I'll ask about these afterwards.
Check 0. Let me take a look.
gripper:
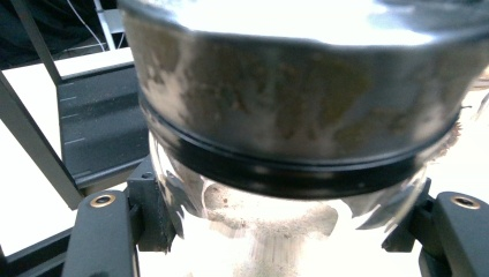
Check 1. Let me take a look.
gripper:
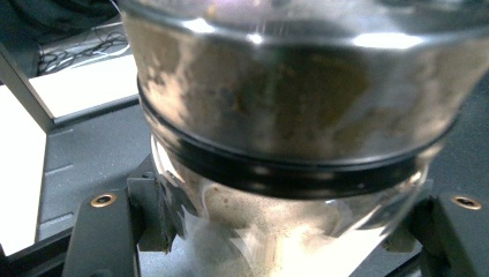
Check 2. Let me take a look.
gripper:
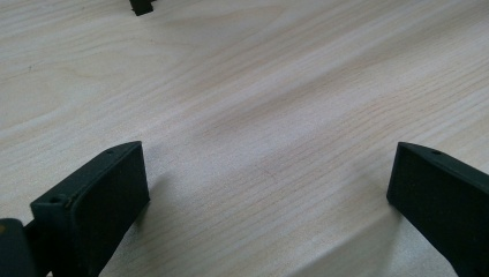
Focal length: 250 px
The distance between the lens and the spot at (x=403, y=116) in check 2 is 11 centimetres.
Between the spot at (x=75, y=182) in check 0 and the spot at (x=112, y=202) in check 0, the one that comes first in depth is the spot at (x=112, y=202) in check 0.
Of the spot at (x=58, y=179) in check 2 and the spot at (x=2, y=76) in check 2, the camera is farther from the spot at (x=2, y=76) in check 2.
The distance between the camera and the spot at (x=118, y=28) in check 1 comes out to 184 centimetres.
